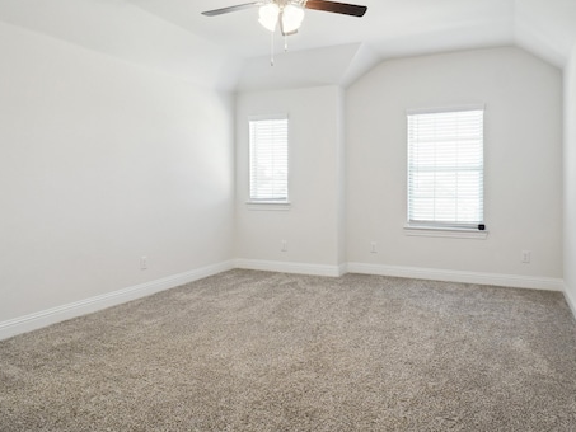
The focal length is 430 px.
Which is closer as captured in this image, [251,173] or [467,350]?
[467,350]

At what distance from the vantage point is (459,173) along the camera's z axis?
16.2 ft

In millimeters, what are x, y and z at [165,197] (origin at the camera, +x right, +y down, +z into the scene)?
(-1386, -214, 4944)

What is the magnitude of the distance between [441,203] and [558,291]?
1.54 metres

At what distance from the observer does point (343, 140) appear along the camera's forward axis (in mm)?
5489

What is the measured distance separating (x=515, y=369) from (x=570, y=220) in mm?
2016

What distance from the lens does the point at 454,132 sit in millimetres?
4929

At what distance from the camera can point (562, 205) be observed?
4.43m

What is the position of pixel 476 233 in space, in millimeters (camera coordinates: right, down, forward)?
(2190, 198, 4851)

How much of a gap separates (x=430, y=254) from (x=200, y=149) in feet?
10.3

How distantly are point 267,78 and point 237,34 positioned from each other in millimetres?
1059

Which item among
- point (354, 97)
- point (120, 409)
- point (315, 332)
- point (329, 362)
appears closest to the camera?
point (120, 409)

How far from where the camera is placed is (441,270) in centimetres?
508

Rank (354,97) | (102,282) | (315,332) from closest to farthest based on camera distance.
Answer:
(315,332) → (102,282) → (354,97)

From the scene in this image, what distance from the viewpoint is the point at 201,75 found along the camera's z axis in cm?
519

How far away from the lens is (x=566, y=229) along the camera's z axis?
13.8ft

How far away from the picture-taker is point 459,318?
3662mm

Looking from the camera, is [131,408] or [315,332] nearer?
[131,408]

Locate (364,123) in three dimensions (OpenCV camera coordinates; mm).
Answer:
(990, -1191, 5424)

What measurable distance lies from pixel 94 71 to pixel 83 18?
0.53 metres

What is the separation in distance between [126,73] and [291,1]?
2154 millimetres

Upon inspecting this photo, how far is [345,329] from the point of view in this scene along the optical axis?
3.46 metres

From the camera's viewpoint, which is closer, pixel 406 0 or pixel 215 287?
pixel 406 0
